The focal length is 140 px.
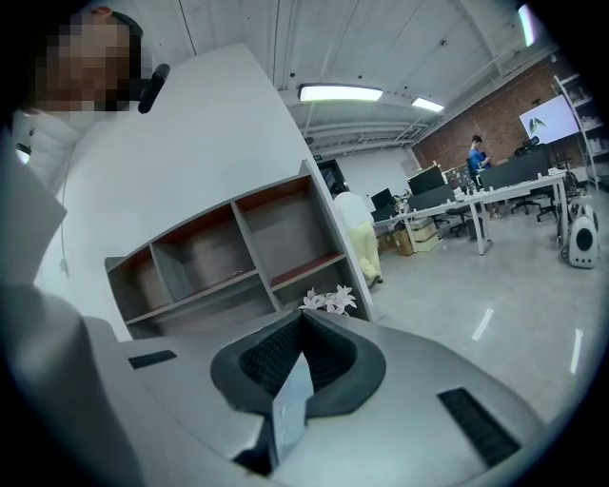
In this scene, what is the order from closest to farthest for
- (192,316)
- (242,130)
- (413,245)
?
(192,316)
(242,130)
(413,245)

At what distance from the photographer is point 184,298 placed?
1.179 ft

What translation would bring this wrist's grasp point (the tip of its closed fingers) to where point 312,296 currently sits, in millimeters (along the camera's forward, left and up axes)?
(375, -29, -143)

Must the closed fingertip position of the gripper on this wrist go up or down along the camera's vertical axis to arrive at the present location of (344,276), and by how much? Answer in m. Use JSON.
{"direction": "down", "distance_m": 0.077}

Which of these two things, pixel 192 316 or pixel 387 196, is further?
pixel 387 196

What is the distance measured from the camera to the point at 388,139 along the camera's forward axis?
3.325 meters

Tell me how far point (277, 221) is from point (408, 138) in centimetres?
548.7

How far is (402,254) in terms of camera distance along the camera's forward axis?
2546 millimetres

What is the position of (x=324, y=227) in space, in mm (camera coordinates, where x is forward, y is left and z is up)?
(505, -67, 45)

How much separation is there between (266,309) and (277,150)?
2.090 ft

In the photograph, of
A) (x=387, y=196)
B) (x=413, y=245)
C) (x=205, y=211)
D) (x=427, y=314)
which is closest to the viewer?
(x=205, y=211)

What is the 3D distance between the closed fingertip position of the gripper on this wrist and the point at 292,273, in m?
0.356

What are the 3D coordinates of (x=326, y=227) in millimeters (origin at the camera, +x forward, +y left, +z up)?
(486, -71, 43)

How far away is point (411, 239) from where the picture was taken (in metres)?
2.354

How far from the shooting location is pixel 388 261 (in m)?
2.683

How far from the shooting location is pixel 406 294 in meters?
1.490

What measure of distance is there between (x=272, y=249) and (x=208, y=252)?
0.243m

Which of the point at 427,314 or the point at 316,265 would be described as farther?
the point at 427,314

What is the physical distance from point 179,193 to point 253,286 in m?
0.484

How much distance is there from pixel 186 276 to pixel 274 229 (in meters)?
0.392

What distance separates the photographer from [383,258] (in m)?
2.993

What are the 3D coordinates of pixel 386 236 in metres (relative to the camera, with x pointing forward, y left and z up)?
(3.199, -1.944, 0.097)

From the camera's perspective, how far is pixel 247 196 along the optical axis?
15.61 inches

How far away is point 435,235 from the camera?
2.177 meters

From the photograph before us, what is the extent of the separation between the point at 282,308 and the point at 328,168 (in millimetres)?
3969

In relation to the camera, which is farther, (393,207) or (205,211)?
(393,207)

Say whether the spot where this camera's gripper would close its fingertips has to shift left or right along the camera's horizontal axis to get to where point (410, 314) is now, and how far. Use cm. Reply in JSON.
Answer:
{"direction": "right", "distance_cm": 106.4}
